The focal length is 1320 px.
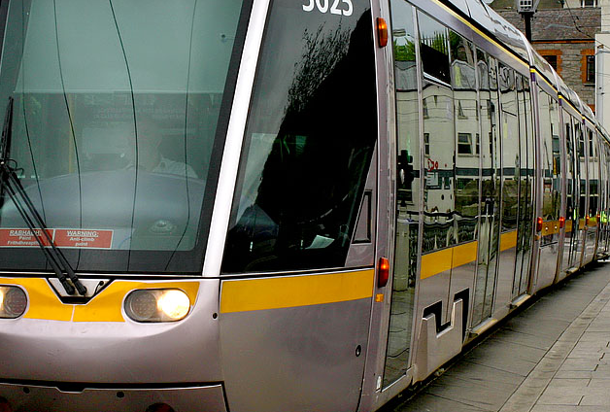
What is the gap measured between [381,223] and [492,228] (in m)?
4.59

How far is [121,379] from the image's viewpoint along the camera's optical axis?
6211 mm

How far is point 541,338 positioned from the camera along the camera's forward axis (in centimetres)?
1428

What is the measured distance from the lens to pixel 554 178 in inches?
694

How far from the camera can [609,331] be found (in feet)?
48.2

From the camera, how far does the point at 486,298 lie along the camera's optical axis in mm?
11587

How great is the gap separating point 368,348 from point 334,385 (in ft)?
1.30

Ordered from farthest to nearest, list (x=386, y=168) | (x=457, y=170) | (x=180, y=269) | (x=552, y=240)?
1. (x=552, y=240)
2. (x=457, y=170)
3. (x=386, y=168)
4. (x=180, y=269)

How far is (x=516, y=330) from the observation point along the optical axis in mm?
14920

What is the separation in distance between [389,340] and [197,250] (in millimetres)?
1786

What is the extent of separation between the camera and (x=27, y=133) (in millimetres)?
6711

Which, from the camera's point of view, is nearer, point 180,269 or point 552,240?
point 180,269

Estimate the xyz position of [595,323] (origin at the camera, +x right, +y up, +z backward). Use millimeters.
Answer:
(3456, -1390, -15777)

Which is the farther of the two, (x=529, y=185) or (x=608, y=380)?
(x=529, y=185)

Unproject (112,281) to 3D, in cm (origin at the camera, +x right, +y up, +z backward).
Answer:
(-92, -36, -629)

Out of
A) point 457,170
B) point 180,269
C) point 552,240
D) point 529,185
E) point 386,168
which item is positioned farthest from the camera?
point 552,240

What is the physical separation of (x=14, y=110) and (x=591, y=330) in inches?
374

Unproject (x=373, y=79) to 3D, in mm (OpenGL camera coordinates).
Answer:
(378, 701, -7291)

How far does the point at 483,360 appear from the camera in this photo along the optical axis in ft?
39.8

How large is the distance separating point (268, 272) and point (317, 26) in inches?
54.1

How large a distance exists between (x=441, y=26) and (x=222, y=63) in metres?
3.44

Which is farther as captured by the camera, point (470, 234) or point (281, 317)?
point (470, 234)

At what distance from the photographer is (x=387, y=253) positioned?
294 inches
